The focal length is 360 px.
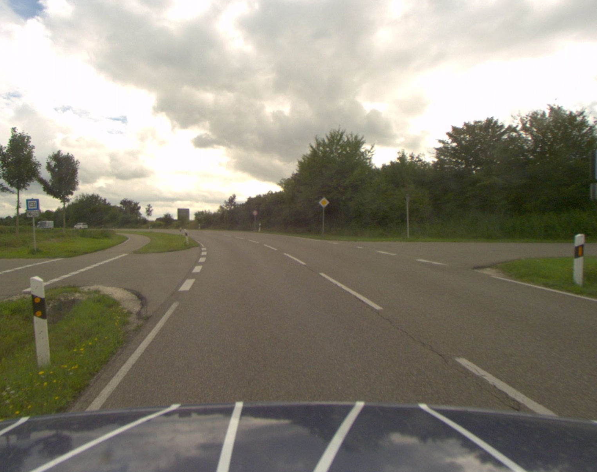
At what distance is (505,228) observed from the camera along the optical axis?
24457mm

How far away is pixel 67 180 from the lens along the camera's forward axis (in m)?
25.9

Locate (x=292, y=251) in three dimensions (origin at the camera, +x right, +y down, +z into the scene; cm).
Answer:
(-45, 73, 1759)

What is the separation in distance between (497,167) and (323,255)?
1640 cm

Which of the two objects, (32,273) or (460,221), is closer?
(32,273)

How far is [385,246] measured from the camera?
61.2 feet

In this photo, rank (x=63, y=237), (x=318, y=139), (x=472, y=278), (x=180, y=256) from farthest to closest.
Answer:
(x=318, y=139) > (x=63, y=237) > (x=180, y=256) > (x=472, y=278)

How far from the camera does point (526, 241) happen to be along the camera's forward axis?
838 inches

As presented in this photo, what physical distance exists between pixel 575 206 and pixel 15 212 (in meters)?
34.2

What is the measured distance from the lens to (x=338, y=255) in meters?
15.2

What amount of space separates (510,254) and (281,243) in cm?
1213

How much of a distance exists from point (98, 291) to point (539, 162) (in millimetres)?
24630

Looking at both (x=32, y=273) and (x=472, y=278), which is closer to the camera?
(x=472, y=278)

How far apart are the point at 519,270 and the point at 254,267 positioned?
7.39 metres

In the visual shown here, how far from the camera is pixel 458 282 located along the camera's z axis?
9166 millimetres

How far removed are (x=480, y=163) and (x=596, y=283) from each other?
21396 mm

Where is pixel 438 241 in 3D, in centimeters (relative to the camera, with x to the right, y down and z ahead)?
(751, 25, 2164)

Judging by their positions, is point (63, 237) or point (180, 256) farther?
point (63, 237)

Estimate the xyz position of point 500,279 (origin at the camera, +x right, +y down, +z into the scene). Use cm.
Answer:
(481, 105, 981)

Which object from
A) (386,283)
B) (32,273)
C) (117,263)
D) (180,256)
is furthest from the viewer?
(180,256)

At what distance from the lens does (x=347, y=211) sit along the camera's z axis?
3465cm

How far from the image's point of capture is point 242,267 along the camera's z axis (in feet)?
40.8

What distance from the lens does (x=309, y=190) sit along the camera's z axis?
32.9 meters
